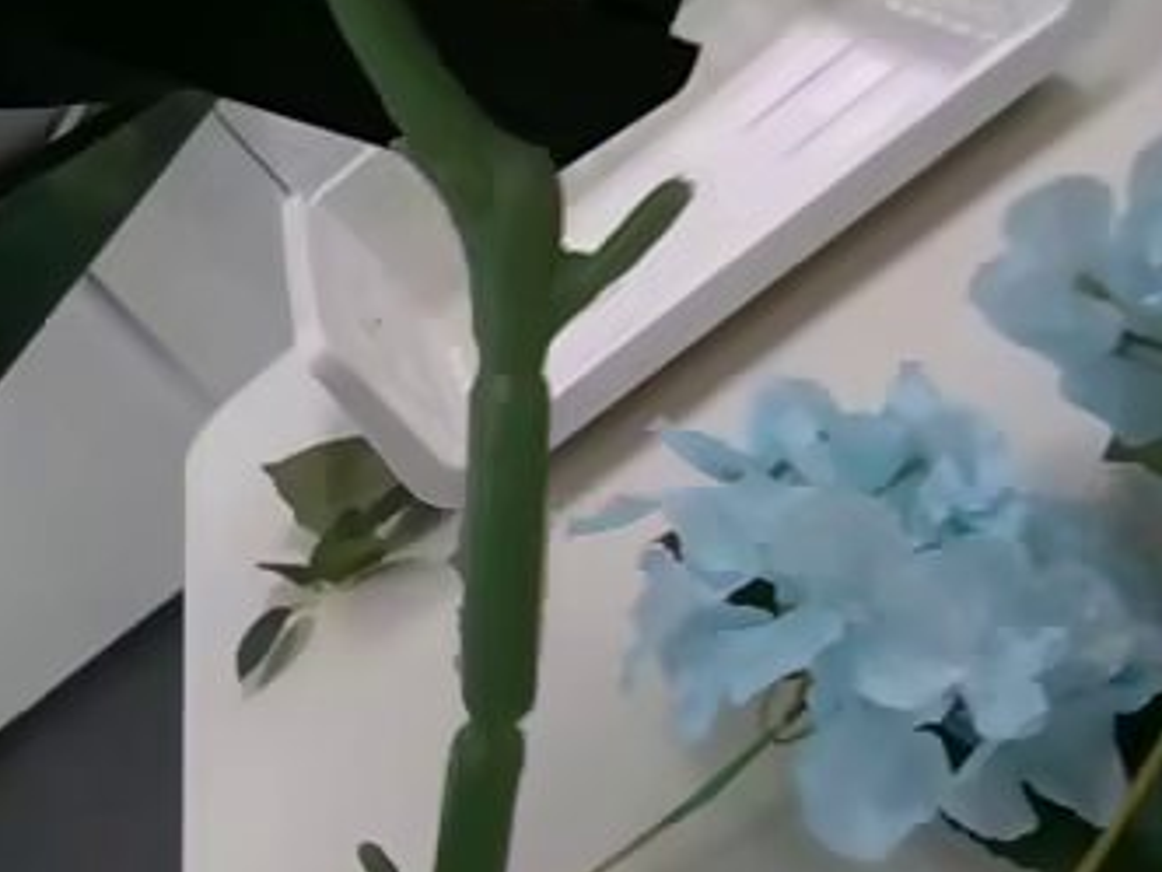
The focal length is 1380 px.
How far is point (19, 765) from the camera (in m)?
2.676
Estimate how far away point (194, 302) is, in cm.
225.3
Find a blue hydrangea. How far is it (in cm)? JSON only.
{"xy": [925, 632], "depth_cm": 32.3}
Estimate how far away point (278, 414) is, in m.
0.928
